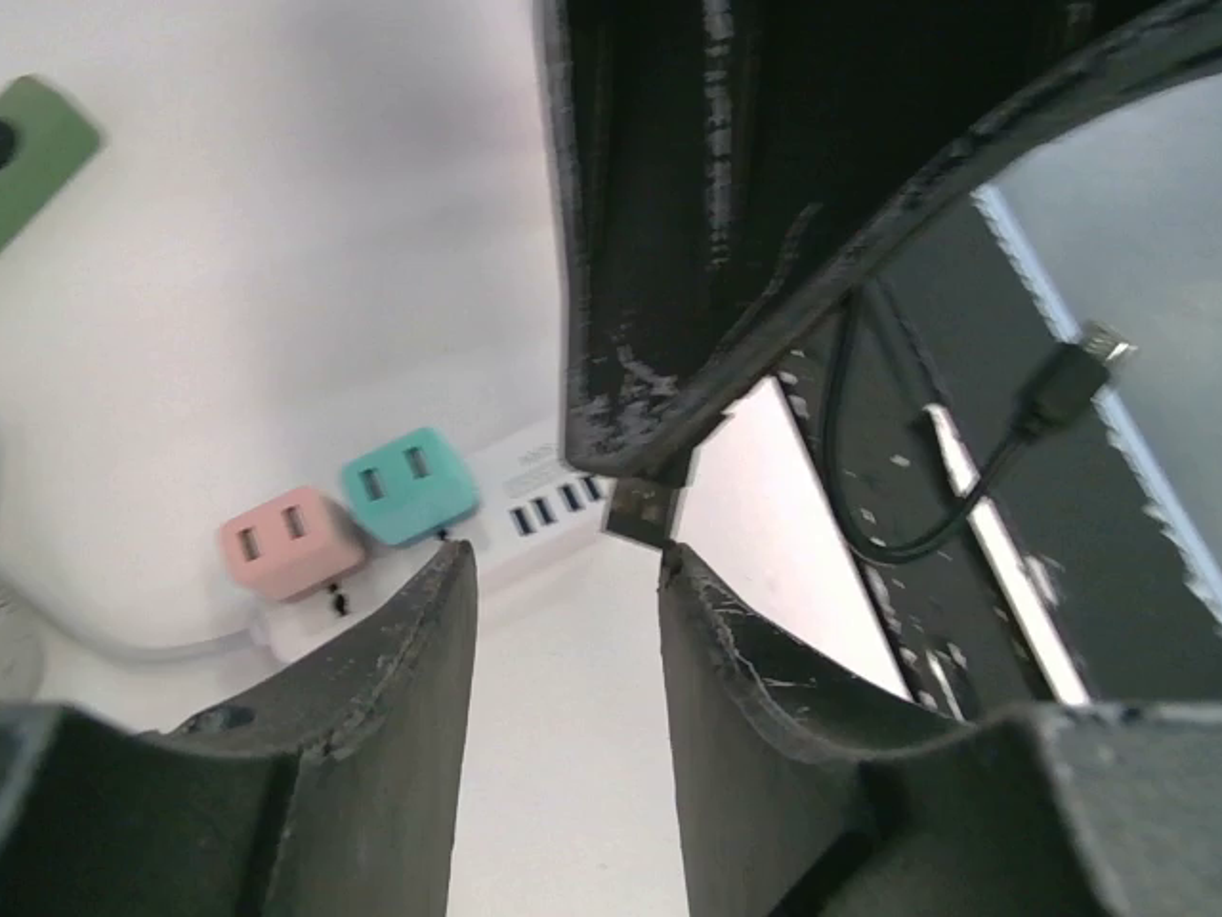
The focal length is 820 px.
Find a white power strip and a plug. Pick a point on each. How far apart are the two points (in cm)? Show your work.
White power strip: pixel (533, 524), depth ≈ 33.4 cm
Plug: pixel (293, 549), depth ≈ 29.4 cm
Gap across the image ≈ 8.5 cm
Depth gap = 33.4 - 29.4 = 4.0 cm
Distance = sqrt(gap across the image^2 + depth gap^2) = sqrt(8.5^2 + 4.0^2) = 9.4 cm
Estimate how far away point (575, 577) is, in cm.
35.5
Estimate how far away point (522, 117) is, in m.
0.439
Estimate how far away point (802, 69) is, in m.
0.103
